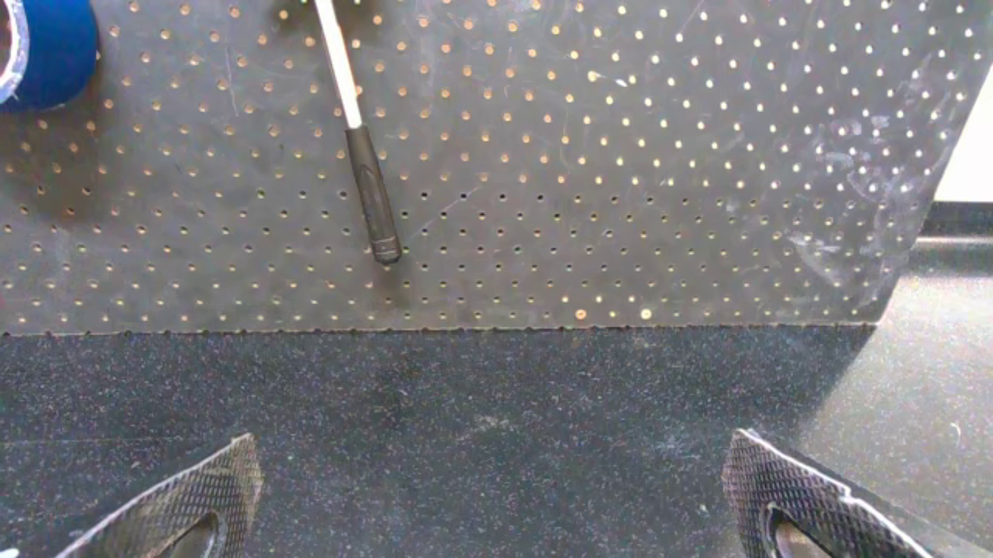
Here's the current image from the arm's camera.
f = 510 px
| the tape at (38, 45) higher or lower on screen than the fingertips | higher |
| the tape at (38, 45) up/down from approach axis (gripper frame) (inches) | up by 2 |
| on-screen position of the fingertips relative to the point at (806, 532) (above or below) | above |
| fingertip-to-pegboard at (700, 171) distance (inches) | 12 |
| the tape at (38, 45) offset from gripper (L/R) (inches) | left by 9 |
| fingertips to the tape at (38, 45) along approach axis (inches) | 7 |
